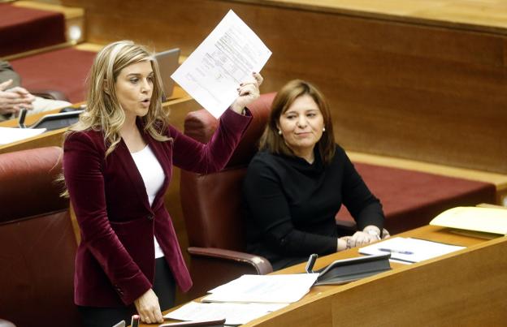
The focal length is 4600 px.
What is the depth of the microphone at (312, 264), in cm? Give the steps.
Opposite edges: (314, 253), (308, 273)
Actual size across the view ≈ 6.5 cm
Apparent size = √((314 - 308)² + (273 - 253)²) = 21 px
Depth = focal length · actual size / apparent size = 4600 · 6.5 / 21 = 1423.8 cm
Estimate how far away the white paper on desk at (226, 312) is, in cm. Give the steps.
Opposite edges: (165, 317), (287, 304)
Actual size across the view ≈ 38.8 cm
Apparent size = √((287 - 165)² + (317 - 304)²) = 123 px
Depth = focal length · actual size / apparent size = 4600 · 38.8 / 123 = 1451.1 cm
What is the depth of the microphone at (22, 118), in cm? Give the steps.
Opposite edges: (23, 108), (21, 128)
Actual size across the view ≈ 6.9 cm
Apparent size = √((23 - 21)² + (128 - 108)²) = 20 px
Depth = focal length · actual size / apparent size = 4600 · 6.9 / 20 = 1587.0 cm
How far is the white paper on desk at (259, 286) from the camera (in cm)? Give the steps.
Opposite edges: (210, 291), (311, 288)
Actual size across the view ≈ 32.1 cm
Apparent size = √((311 - 210)² + (291 - 288)²) = 101 px
Depth = focal length · actual size / apparent size = 4600 · 32.1 / 101 = 1462.0 cm
